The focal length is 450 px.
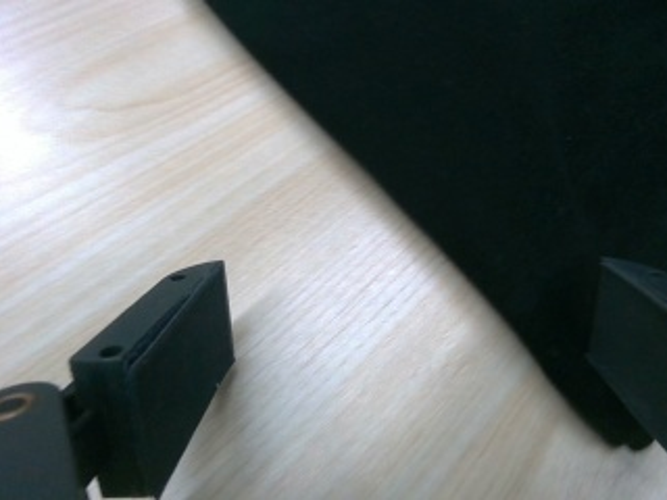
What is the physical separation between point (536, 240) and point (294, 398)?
68mm

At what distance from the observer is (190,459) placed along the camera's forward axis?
9.9 cm

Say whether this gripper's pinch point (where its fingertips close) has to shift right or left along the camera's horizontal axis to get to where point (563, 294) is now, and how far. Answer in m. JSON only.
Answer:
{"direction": "right", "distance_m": 0.032}

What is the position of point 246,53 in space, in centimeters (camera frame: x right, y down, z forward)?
(-3.1, -7.1, 16.6)

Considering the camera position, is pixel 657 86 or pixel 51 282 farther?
pixel 657 86

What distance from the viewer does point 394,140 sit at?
0.430ft

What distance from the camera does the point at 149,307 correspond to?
74mm

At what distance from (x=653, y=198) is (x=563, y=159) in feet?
0.086

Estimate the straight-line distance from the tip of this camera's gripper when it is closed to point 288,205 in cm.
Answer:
4.3

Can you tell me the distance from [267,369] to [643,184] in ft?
0.371

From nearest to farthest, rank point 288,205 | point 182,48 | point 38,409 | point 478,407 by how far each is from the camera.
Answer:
1. point 38,409
2. point 478,407
3. point 288,205
4. point 182,48

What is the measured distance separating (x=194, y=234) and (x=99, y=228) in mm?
26

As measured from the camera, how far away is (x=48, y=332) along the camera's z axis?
11.4 centimetres

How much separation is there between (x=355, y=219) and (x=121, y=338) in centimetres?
7.6

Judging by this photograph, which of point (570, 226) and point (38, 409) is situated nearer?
point (38, 409)

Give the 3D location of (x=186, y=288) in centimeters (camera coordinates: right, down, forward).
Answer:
(-2.5, 0.7, 8.0)

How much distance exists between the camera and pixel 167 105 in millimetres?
152

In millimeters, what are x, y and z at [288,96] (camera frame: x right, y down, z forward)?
(-15, -52, 154)

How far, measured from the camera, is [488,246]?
0.106 m

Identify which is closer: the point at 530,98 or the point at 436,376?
the point at 436,376

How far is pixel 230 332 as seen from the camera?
0.318 ft

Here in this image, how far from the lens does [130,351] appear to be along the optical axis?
0.063 metres

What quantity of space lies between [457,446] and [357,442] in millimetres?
22

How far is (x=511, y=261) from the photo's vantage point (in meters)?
0.103

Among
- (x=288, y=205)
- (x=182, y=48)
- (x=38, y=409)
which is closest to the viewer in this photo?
(x=38, y=409)

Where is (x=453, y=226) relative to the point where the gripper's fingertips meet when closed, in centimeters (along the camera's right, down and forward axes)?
(1.0, -1.2, 0.0)

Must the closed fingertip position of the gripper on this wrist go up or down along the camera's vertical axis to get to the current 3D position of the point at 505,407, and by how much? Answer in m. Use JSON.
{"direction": "down", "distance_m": 0.030}
